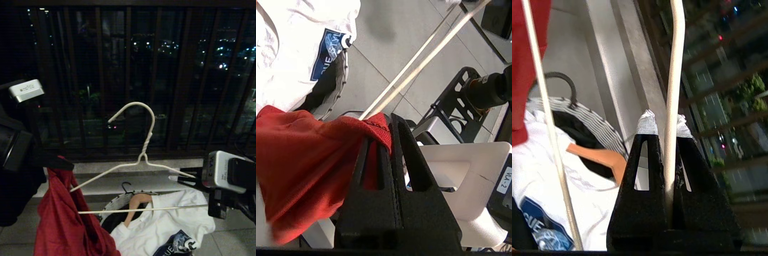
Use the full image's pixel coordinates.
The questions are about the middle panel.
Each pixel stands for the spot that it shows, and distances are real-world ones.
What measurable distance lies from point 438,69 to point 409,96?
285 millimetres

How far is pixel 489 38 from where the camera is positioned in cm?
165.0

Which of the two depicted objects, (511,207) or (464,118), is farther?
(464,118)

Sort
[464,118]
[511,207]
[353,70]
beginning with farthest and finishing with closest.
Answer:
[353,70] > [464,118] > [511,207]

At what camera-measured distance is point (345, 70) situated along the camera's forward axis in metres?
0.622

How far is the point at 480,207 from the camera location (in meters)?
0.294

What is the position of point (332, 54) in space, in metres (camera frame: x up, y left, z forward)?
(0.180, 0.126, 0.565)

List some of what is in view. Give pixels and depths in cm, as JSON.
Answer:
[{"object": "white cotton T-shirt", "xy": [287, 60], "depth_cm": 54.7}]

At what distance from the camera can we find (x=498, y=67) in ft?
5.511

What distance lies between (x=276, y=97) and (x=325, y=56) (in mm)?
157

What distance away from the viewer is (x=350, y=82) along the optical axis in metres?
1.037

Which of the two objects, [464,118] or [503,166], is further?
[464,118]

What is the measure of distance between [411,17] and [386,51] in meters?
0.291

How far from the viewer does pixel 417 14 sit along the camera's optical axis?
131.5 centimetres

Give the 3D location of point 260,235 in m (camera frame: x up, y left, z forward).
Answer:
(-0.372, 0.427, 0.762)

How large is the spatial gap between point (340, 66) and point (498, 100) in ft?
1.363

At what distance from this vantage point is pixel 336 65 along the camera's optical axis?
639 millimetres

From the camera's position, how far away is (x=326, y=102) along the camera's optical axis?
628 mm
